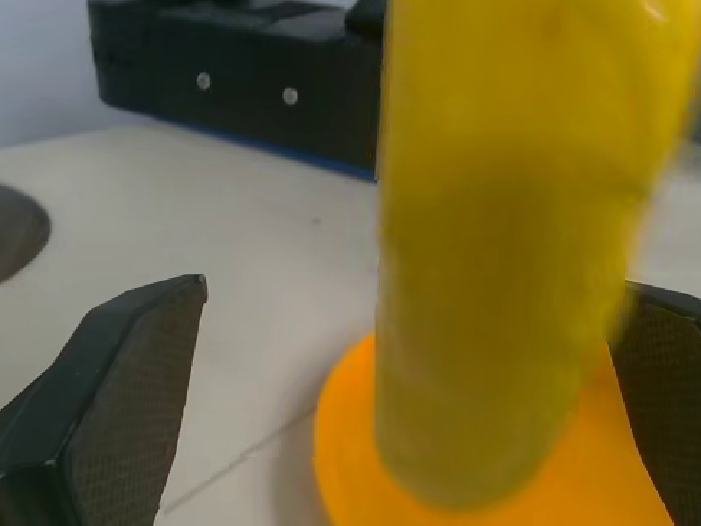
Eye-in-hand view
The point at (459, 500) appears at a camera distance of 9.5 centimeters.
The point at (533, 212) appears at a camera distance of 6.7 centimeters.
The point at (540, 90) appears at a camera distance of 6.0 centimeters.
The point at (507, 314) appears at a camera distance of 7.5 centimeters.
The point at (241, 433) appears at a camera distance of 24.7 centimeters.
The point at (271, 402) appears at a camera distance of 26.2 centimeters.
